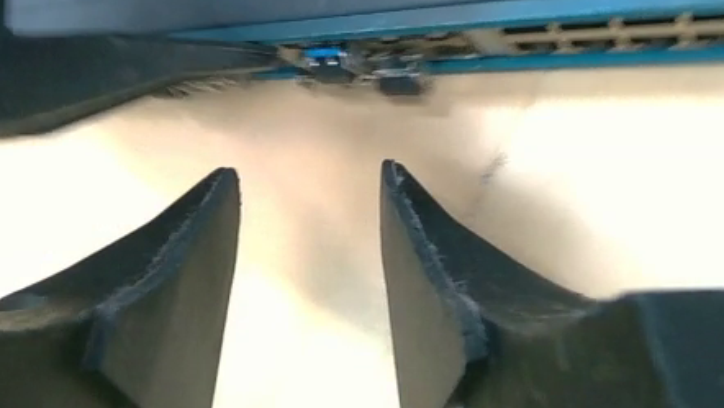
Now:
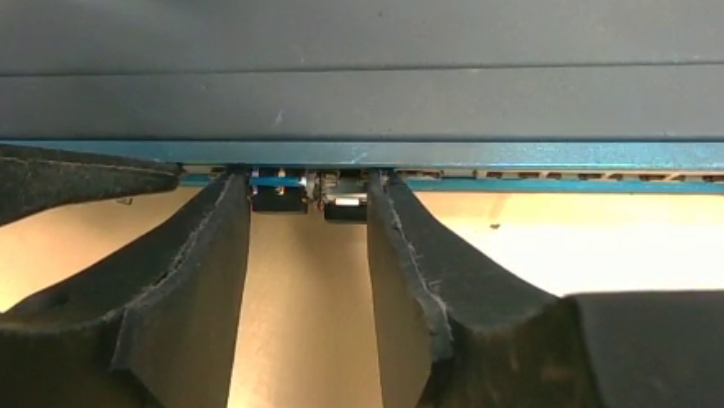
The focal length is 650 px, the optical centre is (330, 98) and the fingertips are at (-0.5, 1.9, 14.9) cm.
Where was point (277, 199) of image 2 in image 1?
[331, 68]
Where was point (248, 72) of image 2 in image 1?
out of view
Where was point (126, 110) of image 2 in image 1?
[213, 7]
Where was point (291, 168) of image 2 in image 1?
[336, 40]
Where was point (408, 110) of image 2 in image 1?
out of view
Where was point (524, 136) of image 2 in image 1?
out of view
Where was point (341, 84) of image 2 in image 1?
out of view
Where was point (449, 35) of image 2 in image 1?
out of view
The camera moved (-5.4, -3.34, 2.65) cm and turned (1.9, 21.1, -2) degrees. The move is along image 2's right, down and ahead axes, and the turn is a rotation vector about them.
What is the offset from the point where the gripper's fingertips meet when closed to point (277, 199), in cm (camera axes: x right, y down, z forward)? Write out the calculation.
Same point in image 1: (331, 68)
Lens distortion: small
Corrected for the turn = (331, 68) rotated by (-1.9, -21.1, 2) degrees = (81, 84)
Parallax in x = 81 - 277 = -196 px
Pixels from centre = 81 - 330 = -249 px
Depth = (focal length × move right - pixels from centre × move ahead) / parallax = (650 × (-5.4) - (-249) × 2.65) / (-196) = (-3510 - (-659.85)) / (-196) = -2850.15 / (-196) = 14.5 cm
Right of the camera = (x - centre x) × depth / focal length = (277 - 330) × 14.5 / 650 = -1.2 cm
Down from the camera = (y - centre y) × depth / focal length = (199 - 98) × 14.5 / 650 = 2.3 cm
From the fingertips = (right, down, depth) - fingertips = (-1.2, 2.3, 14.5) - (-0.5, 1.9, 14.9) = (-0.7, 0.4, -0.4) cm
Between the fingers? yes
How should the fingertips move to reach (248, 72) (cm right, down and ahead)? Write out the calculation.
Same point in image 1: out of view, so can't triangulate
Depth ≈ 14.9 cm
Right of the camera = (x - centre x) × depth / focal length = (248 - 330) × 14.9 / 650 = -1.9 cm
Down from the camera = (y - centre y) × depth / focal length = (72 - 98) × 14.9 / 650 = -0.6 cm
From the fingertips = (right, down, depth) - fingertips = (-1.9, -0.6, 14.9) - (-0.5, 1.9, 14.9) = (-1.4, -2.5, 0.0) cm
Between the fingers? no
